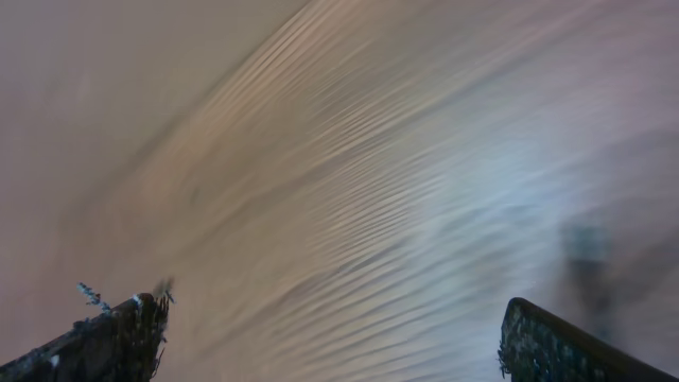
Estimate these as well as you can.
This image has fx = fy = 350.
### Quick one: depth of pixel (105, 290)? Tell me briefly.
50.4 centimeters from the camera.

### Quick one: depth of pixel (358, 156)? Tell me briefly.
30.4 centimeters from the camera.

### Quick one: depth of pixel (245, 80)? Tell me briefly.
39.0 centimeters from the camera.

### Quick one: depth of pixel (98, 214)? Tell me briefly.
53.7 centimeters from the camera.

### Quick one: depth of pixel (56, 288)? Tell me briefly.
58.7 centimeters from the camera.

### Quick one: depth of pixel (338, 24)? Tell me briefly.
32.9 centimeters from the camera.

### Estimate the distance from the camera to pixel (353, 292). Tell me briefly.
Somewhere near 29.3 centimeters.

